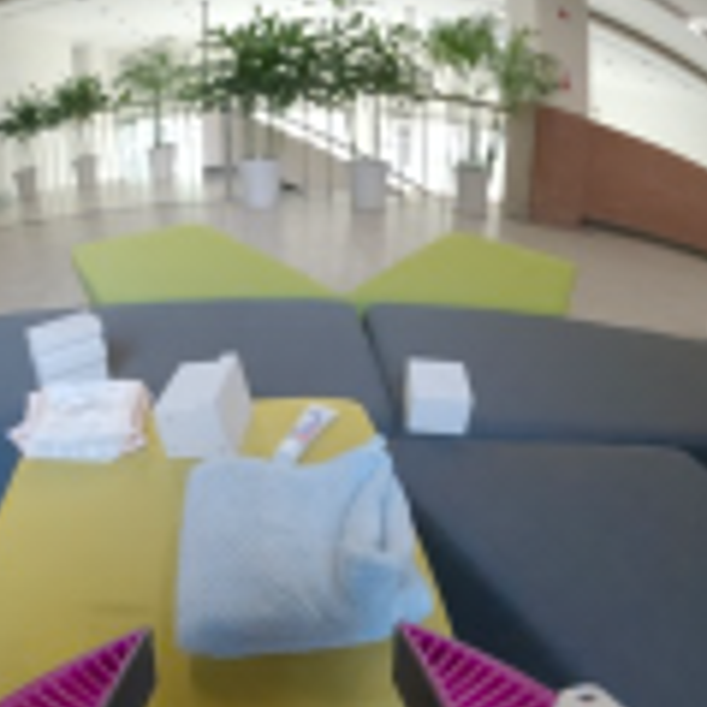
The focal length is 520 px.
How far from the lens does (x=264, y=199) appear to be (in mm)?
4043

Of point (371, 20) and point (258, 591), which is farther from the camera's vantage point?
point (371, 20)

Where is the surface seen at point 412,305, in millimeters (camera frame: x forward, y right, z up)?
(1098, 128, 103)

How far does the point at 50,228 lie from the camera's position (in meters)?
3.795

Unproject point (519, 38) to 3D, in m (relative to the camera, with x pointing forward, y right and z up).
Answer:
(3.596, 1.519, 2.696)

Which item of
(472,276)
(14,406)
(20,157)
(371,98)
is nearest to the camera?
(14,406)

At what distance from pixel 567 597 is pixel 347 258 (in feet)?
8.460

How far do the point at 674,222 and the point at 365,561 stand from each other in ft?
19.285

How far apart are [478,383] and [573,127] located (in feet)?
14.607

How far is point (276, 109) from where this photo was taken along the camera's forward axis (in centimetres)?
384.8

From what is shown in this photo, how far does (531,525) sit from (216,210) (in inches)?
158.40

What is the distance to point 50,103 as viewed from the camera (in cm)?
512.3

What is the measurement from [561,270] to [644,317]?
4.764 feet

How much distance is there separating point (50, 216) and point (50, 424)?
4770 mm

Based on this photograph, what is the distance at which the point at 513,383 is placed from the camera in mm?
829

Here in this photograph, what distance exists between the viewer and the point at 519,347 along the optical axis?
956mm

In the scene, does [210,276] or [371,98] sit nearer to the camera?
[210,276]

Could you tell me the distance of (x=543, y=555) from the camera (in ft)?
1.662

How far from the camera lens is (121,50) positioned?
5089 mm

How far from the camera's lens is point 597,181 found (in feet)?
14.838

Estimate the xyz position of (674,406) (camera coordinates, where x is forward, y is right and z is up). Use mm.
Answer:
(827, 606, -70)

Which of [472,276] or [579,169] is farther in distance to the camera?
[579,169]

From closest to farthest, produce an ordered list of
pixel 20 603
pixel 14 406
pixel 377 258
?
pixel 20 603 → pixel 14 406 → pixel 377 258
